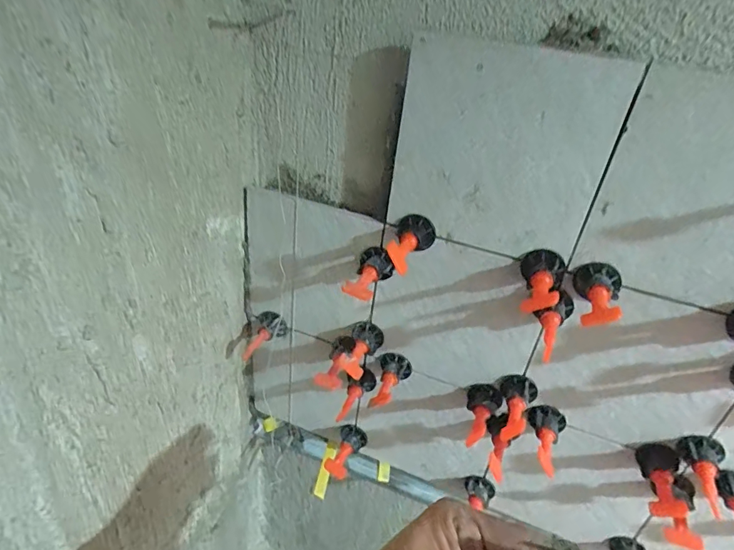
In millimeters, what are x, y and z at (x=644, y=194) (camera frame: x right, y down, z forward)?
(187, -55, 307)

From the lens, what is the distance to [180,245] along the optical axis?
1.208ft

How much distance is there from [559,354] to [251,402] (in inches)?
15.00

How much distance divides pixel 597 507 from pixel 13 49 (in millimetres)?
569

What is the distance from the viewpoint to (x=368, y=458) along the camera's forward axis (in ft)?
1.812

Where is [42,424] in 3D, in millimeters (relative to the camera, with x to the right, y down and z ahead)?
(-206, 95, 289)

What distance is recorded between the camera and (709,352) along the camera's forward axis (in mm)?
338

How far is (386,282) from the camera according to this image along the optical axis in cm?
41.5

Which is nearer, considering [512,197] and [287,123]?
[512,197]

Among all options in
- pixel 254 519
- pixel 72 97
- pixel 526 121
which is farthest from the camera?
pixel 254 519

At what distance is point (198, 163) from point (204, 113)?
39 millimetres

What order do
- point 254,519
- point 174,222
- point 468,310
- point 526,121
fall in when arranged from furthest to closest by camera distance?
point 254,519
point 468,310
point 174,222
point 526,121

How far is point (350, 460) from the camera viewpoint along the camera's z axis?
0.574m

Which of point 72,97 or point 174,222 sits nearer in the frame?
point 72,97

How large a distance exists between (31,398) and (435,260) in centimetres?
29.8

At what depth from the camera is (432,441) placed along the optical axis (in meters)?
0.488

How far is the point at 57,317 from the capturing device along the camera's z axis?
280 millimetres

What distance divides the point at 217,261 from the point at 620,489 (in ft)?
1.404

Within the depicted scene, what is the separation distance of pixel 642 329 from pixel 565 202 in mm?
118

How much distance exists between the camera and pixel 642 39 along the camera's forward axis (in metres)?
0.287

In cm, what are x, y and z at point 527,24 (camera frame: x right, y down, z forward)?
(10.8, -16.9, 30.5)

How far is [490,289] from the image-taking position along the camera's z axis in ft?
1.248
